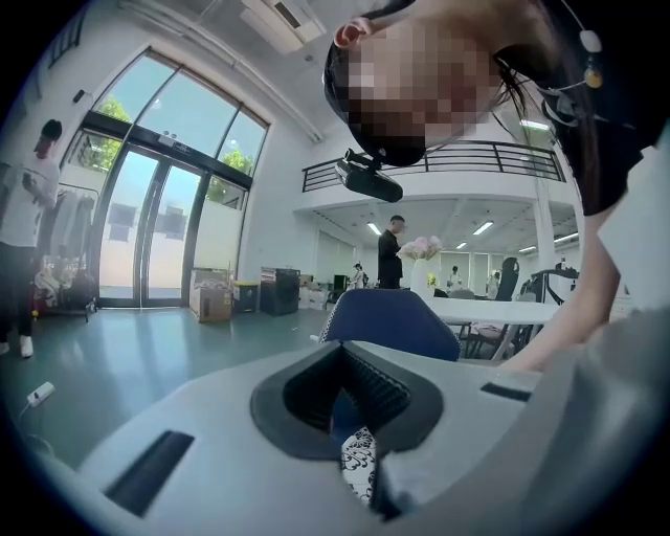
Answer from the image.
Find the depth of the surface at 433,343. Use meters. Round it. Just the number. 0.4
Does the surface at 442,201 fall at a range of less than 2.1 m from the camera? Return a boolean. False
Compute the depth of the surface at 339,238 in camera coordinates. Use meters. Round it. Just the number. 5.2
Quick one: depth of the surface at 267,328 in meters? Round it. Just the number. 2.0
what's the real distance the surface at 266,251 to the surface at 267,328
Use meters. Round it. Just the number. 1.7
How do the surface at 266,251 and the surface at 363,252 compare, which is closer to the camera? surface at 266,251
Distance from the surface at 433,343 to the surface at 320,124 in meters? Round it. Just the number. 5.3
